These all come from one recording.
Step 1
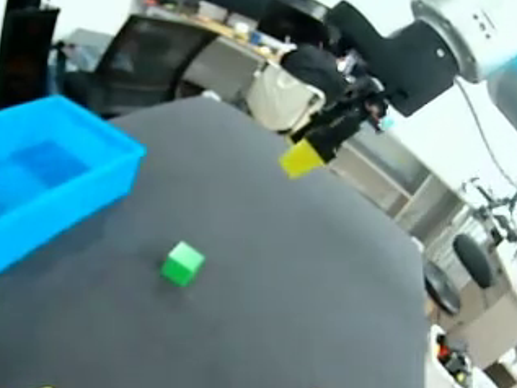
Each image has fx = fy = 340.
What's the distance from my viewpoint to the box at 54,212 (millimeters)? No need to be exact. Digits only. 292
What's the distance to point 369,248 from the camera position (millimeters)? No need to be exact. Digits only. 667
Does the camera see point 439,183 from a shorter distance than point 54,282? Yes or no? No
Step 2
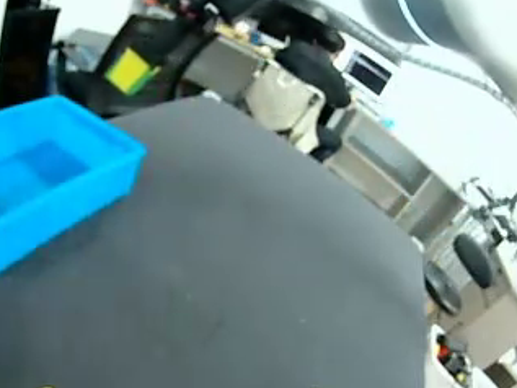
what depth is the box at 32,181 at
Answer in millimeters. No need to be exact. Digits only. 355
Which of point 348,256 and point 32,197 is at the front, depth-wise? point 32,197
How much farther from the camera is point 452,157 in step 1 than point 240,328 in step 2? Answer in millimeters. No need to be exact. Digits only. 2299
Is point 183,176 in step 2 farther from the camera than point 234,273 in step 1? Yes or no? Yes
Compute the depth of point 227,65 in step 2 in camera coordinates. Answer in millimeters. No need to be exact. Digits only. 2368
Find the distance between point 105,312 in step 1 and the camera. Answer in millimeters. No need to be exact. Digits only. 278
